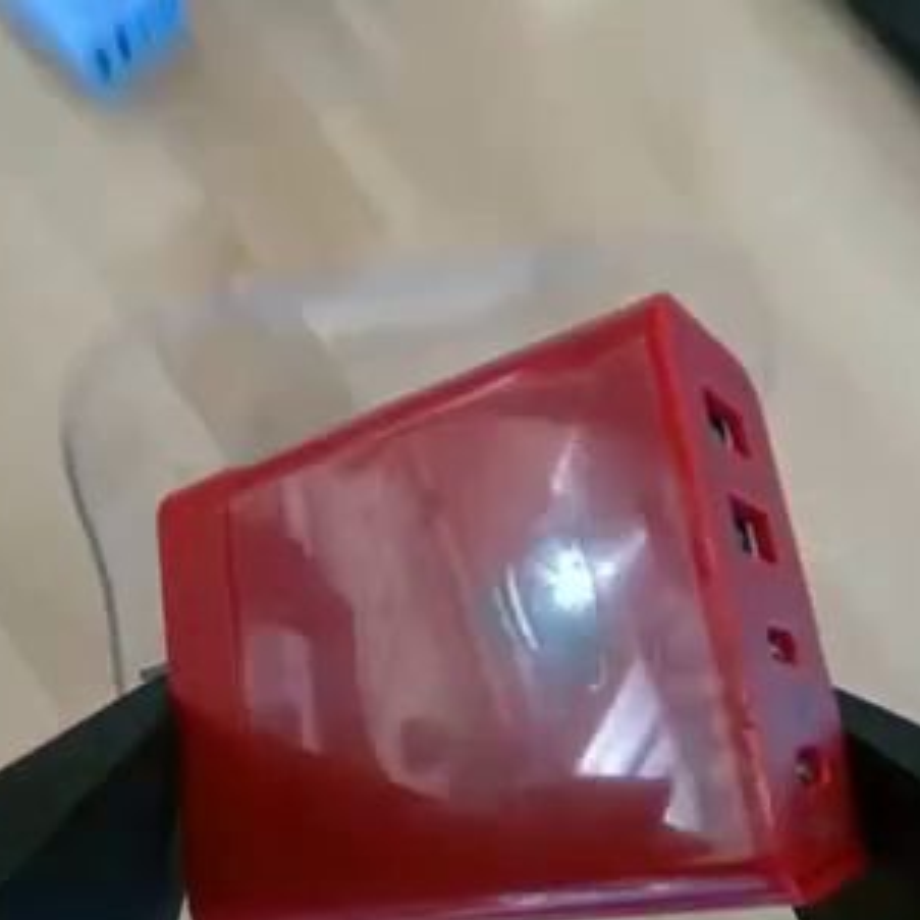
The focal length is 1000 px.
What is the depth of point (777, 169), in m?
0.36
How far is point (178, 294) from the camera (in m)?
0.34
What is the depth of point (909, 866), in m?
0.08
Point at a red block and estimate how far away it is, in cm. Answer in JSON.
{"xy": [505, 701], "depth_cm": 7.9}
